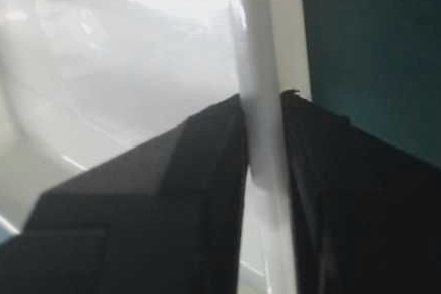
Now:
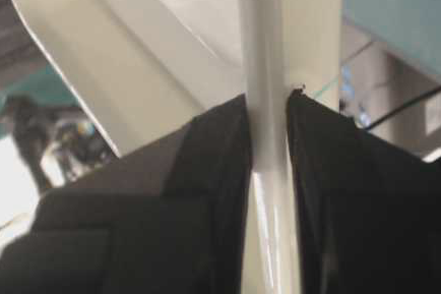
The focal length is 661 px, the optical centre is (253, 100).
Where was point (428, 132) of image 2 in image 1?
out of view
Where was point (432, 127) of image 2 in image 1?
out of view
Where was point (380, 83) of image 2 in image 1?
out of view
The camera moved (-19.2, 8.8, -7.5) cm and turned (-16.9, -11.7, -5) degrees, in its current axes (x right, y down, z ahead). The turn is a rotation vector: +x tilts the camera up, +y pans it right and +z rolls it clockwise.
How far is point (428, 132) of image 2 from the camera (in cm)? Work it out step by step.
Match in image 1: out of view, so can't triangulate
Estimated depth ~ 123.1 cm
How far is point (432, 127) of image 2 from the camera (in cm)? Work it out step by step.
Match in image 1: out of view, so can't triangulate
Estimated depth ~ 122.9 cm
